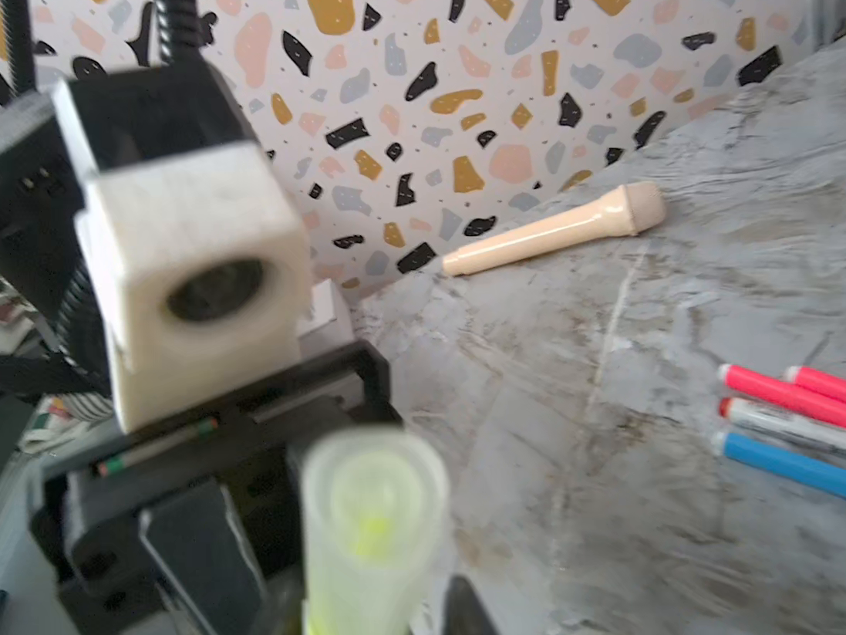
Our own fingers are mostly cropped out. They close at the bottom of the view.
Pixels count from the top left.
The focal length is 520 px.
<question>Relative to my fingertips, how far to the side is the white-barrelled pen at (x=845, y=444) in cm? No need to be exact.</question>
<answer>right 27</answer>
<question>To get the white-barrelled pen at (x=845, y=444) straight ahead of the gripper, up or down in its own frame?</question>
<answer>down</answer>
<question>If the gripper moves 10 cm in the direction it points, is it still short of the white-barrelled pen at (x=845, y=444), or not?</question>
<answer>Yes</answer>
